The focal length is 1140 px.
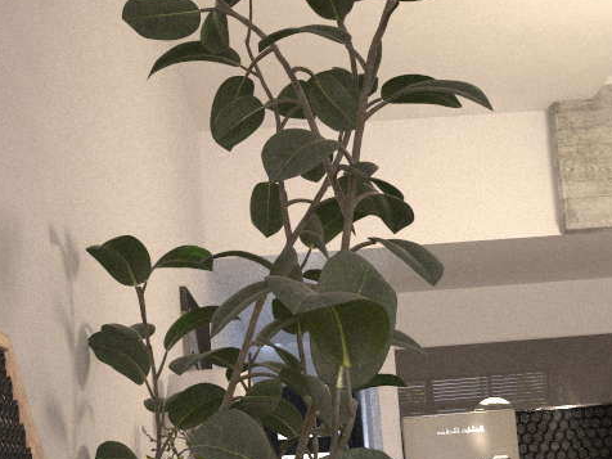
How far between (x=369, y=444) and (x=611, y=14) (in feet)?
18.6

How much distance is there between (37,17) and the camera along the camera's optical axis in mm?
2771

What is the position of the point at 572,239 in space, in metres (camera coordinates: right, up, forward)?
(1.74, -0.06, 7.36)

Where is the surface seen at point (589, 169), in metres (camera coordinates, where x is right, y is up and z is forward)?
(1.77, 0.38, 7.08)

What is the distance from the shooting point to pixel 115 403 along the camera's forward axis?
3346mm

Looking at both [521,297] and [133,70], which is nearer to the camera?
[133,70]

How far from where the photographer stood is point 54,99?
9.44ft

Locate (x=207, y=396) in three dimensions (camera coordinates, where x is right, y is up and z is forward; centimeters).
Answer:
(-24, -41, 278)

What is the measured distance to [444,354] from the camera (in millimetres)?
8541

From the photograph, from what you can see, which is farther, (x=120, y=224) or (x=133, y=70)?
(x=133, y=70)

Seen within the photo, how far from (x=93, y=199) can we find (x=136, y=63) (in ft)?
4.52

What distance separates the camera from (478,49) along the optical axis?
6230 mm

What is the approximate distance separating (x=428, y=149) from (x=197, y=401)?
4.72 m

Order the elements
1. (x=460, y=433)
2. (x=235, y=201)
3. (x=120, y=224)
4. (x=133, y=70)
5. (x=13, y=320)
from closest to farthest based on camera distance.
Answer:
(x=13, y=320)
(x=120, y=224)
(x=133, y=70)
(x=235, y=201)
(x=460, y=433)

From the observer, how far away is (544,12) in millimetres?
5785

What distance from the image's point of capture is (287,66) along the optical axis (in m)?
2.04

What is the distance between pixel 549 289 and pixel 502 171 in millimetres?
2050

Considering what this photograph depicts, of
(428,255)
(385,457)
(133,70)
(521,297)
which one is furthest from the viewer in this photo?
(521,297)

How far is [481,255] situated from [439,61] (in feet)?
5.78

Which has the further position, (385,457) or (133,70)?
(133,70)

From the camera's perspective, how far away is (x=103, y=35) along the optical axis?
3758 millimetres

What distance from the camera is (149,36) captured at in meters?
2.06

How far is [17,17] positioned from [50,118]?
32 cm
